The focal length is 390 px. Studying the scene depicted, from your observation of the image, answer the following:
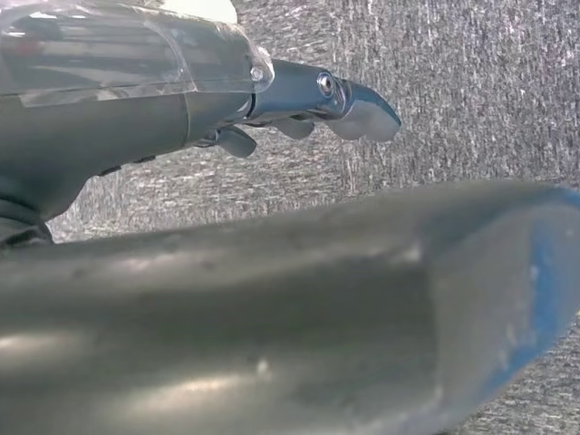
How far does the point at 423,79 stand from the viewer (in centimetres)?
50.2

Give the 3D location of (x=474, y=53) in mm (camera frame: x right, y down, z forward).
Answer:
(231, -205, 477)

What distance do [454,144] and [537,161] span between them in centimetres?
9.8

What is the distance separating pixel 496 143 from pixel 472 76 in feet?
0.295

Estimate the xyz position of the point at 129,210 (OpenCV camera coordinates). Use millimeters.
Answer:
(-285, -12, 708)

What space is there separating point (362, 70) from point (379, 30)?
56 mm

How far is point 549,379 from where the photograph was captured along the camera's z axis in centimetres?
44.1

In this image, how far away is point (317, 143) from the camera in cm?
56.0

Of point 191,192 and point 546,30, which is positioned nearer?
point 546,30

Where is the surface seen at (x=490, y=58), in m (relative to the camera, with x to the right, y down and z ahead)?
(0.249, -0.197, 0.470)

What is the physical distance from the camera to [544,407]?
0.443 meters

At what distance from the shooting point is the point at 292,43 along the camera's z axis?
578 mm

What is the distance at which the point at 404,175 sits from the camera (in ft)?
1.679

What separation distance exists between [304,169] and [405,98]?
16.9 cm

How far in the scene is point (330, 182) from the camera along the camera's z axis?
1.813 ft

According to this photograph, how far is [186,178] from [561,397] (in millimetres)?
602

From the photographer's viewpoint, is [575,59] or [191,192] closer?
[575,59]

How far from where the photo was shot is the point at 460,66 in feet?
1.587

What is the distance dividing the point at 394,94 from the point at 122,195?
19.59 inches

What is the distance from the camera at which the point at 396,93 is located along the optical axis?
51.7 cm
